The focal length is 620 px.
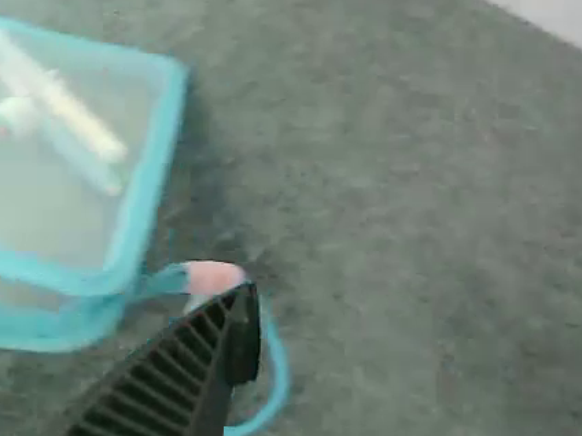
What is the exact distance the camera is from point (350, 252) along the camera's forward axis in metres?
0.350

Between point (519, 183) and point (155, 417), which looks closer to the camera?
point (155, 417)

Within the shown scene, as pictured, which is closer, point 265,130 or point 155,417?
point 155,417

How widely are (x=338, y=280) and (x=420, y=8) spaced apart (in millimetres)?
208

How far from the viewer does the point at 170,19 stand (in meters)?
0.414

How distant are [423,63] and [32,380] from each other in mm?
298

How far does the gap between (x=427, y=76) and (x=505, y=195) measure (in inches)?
3.74

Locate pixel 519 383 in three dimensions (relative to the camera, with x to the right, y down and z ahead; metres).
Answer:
(0.121, 0.088, 0.327)

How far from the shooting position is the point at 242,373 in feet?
0.405

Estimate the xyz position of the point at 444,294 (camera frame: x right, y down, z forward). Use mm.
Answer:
(85, 42, 343)

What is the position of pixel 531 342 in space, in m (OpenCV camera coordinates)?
(0.131, 0.068, 0.335)

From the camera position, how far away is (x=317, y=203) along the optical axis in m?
0.361

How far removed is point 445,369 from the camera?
1.073ft

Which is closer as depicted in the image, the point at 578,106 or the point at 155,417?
the point at 155,417

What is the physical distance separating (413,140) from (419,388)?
0.150 m

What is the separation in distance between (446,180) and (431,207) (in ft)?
0.070

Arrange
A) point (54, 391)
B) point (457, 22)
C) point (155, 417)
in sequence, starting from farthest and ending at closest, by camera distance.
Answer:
point (457, 22) → point (54, 391) → point (155, 417)

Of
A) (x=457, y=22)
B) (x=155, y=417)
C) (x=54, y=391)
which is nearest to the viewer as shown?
(x=155, y=417)

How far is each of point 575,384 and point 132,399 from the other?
29.4 centimetres

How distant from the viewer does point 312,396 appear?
12.54 inches

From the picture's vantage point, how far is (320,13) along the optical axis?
0.420 meters

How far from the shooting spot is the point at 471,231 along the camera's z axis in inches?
14.12

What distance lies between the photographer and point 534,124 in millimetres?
390
